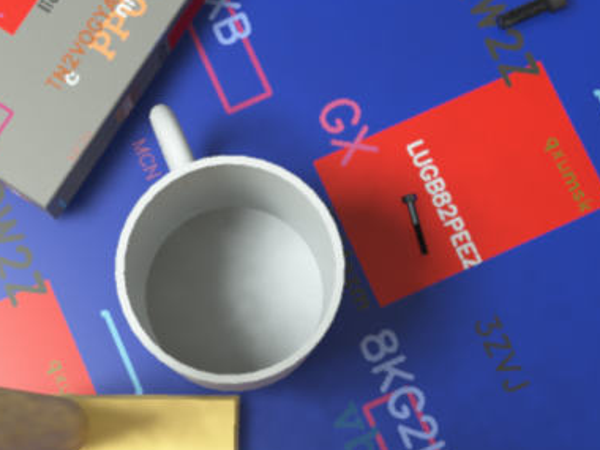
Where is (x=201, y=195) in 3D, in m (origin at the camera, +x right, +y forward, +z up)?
(-0.042, 0.599, 0.013)

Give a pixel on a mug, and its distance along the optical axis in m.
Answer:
(228, 267), 0.643 m

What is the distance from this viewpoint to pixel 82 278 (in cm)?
64.4

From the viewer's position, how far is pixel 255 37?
0.663 meters

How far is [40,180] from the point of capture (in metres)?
0.612

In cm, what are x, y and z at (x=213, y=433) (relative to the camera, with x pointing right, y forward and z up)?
(-3.8, 62.4, -9.2)

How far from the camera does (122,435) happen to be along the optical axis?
0.623m

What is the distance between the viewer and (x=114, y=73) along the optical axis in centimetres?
62.0

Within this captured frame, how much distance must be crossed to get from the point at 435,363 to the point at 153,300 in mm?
131

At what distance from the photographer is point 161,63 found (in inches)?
25.89

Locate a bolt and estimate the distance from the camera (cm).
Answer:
(534, 8), 66.0 cm

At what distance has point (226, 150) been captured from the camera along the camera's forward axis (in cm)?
65.4

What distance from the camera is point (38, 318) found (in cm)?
64.1
